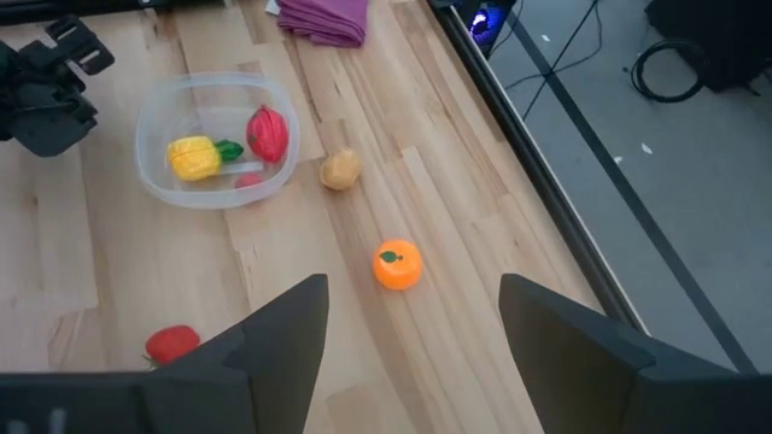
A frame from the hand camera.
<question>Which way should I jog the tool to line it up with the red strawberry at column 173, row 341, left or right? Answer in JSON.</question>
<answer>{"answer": "left"}</answer>
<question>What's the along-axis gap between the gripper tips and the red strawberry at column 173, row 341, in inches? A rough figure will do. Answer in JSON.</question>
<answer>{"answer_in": 8}</answer>
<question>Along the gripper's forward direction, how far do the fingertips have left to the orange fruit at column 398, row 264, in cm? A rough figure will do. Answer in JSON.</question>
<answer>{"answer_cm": 27}</answer>
